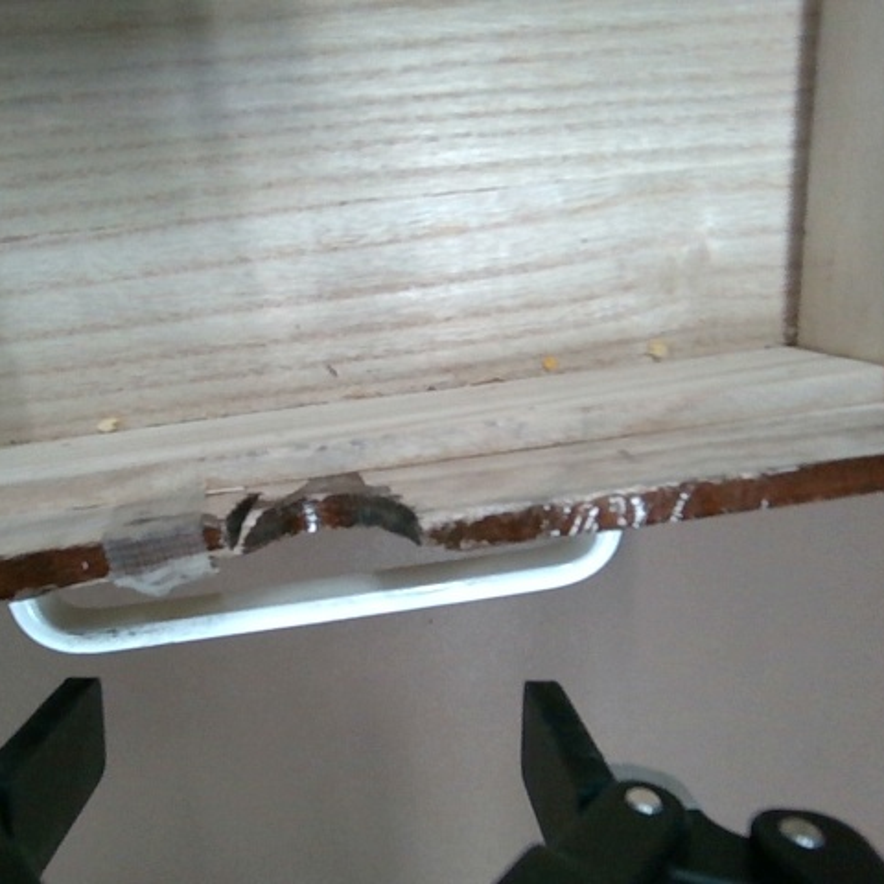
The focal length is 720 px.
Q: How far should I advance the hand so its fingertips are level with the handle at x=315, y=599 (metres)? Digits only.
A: 0.033
